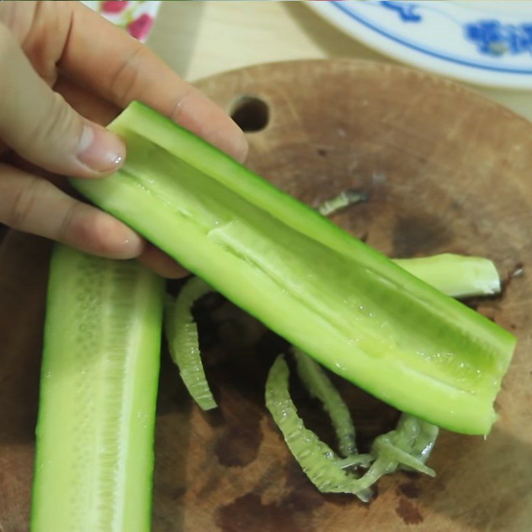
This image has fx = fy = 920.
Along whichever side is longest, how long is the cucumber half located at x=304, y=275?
That's around 155 mm.
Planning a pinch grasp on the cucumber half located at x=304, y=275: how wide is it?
Around 40 mm across.
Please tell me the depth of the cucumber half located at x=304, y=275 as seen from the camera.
313 mm or so.
